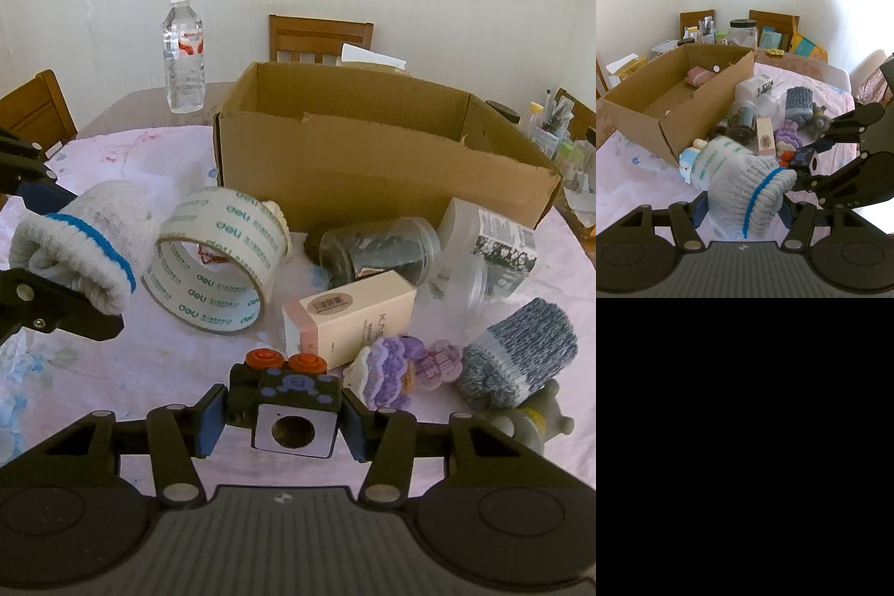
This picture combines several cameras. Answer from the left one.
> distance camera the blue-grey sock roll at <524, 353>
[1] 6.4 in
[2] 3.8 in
[1] 6.4 in
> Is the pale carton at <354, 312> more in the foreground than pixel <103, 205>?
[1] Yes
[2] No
[2] No
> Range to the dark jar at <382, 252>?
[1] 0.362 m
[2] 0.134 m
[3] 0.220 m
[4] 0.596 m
[3] 0.220 m
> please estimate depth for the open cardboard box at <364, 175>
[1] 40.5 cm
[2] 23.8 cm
[2] 23.8 cm
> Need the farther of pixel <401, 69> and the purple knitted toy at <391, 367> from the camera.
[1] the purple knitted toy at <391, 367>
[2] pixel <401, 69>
[2] pixel <401, 69>
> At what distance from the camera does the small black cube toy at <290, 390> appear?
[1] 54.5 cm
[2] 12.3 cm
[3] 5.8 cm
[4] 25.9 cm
[2] 12.3 cm
